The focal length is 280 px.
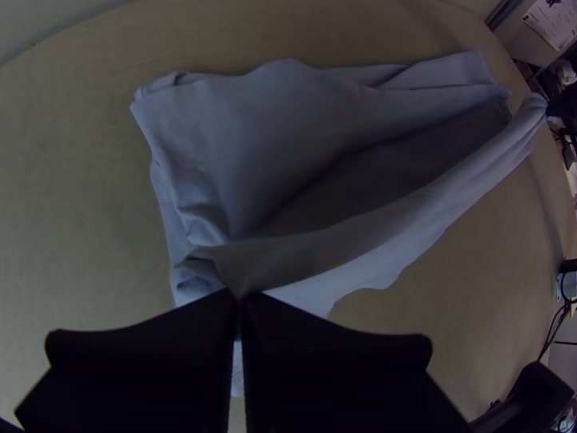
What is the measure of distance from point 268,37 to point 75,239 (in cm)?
29.9

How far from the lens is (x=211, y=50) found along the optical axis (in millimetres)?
255

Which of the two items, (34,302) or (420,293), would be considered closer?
(34,302)

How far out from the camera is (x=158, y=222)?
206 millimetres

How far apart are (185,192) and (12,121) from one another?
0.252 meters

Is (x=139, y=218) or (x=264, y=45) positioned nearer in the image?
(x=139, y=218)

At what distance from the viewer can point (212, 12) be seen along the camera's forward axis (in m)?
0.272

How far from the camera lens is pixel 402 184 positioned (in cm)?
25.2

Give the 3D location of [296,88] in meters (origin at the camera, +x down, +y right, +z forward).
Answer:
(-0.119, 0.012, 0.241)

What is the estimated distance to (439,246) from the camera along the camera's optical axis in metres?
0.268

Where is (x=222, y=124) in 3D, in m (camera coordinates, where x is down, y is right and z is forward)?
(-0.077, -0.053, 0.218)

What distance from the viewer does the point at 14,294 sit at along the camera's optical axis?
0.511 feet

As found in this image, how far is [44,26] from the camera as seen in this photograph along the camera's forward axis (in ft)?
0.643

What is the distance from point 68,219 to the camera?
18.6cm

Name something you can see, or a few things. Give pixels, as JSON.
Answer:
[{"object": "t-shirt", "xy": [336, 248]}]

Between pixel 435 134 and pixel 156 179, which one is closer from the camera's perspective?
pixel 156 179

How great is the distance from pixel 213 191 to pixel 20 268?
0.672ft

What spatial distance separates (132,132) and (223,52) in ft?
0.438
